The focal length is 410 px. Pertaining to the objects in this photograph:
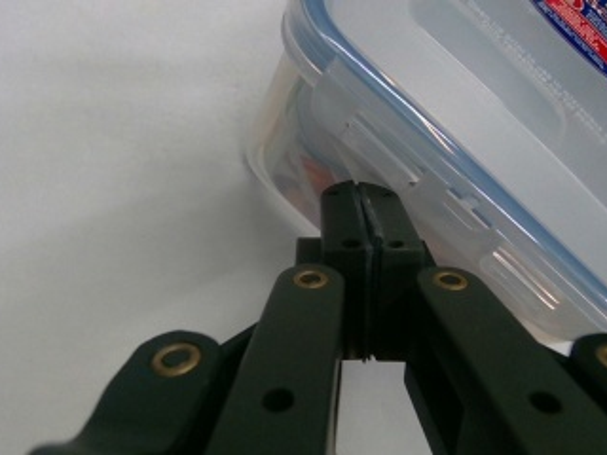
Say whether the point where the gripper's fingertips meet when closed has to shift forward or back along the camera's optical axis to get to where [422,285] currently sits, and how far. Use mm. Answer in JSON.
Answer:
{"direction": "back", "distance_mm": 35}

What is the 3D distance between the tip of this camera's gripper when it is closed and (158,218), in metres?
0.070

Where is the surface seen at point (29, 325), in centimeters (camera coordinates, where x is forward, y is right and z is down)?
(11.4, -7.3, 2.6)

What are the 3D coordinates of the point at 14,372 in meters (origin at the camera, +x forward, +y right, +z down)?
(0.109, -0.074, 0.037)

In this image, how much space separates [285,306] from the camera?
0.070m

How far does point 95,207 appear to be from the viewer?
0.432ft

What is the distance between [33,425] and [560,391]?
0.391 ft

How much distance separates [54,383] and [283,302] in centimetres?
7.9

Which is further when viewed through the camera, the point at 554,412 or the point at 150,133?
the point at 150,133

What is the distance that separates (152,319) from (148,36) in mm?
108

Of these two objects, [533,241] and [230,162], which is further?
[230,162]

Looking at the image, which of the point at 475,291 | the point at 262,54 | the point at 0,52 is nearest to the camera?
the point at 475,291

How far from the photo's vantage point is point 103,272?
4.94 inches

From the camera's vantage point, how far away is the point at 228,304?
137 millimetres

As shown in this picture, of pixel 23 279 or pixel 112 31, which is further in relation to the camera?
pixel 112 31

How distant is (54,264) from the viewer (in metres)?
0.121

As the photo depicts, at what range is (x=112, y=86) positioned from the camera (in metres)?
0.148

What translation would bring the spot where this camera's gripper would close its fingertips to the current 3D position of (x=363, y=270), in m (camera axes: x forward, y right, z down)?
(-0.028, -0.005, 0.007)

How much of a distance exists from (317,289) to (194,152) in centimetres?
9.6

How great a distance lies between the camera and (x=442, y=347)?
2.56 inches

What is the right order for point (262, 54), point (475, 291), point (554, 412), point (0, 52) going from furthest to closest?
point (262, 54) > point (0, 52) > point (475, 291) > point (554, 412)

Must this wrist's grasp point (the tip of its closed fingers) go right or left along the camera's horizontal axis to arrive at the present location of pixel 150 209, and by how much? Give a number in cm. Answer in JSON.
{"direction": "left", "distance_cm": 6.6}

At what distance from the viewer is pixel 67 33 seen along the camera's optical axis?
14.9 cm

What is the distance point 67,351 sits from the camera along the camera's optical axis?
0.378 ft

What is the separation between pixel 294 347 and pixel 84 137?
0.115 meters

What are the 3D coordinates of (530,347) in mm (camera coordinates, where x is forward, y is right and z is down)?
(59, 34, 18)

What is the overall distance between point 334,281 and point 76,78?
0.123 metres
